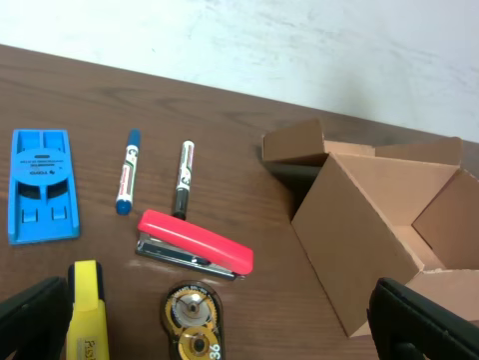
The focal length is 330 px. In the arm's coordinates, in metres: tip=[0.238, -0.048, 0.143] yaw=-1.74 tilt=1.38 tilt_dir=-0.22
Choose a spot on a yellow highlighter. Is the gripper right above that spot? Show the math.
Yellow highlighter: pixel (88, 344)
Where the gripper would land: below the image
Error right in the image ≈ -0.045 m
Error up in the image ≈ 0.044 m
Image right, in the arm's axes = (cos(yaw), sin(yaw)) = (cos(-1.74), sin(-1.74)) = (-0.168, -0.986)
Image up, in the arm's axes = (-sin(yaw), cos(yaw)) = (0.986, -0.168)
Move = error right × image right + error up × image up = -0.045 × (-0.168, -0.986) + 0.044 × (0.986, -0.168) = (0.051, 0.037) m
Target = tip + move = (0.238, -0.048) + (0.051, 0.037) = (0.289, -0.011) m
Length of the move = √(0.051² + 0.037²) = 0.063 m
Lined up (within 0.02 m)? 0.063 ≥ 0.02, so no
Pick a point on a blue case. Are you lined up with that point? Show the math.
Blue case: pixel (41, 205)
Where the gripper would land: below the image
Error right in the image ≈ -0.121 m
Error up in the image ≈ 0.158 m
Image right, in the arm's axes = (cos(yaw), sin(yaw)) = (cos(-1.74), sin(-1.74)) = (-0.168, -0.986)
Image up, in the arm's axes = (-sin(yaw), cos(yaw)) = (0.986, -0.168)
Move = error right × image right + error up × image up = -0.121 × (-0.168, -0.986) + 0.158 × (0.986, -0.168) = (0.176, 0.093) m
Target = tip + move = (0.238, -0.048) + (0.176, 0.093) = (0.414, 0.045) m
Length of the move = √(0.176² + 0.093²) = 0.199 m
Lined up (within 0.02 m)? 0.199 ≥ 0.02, so no
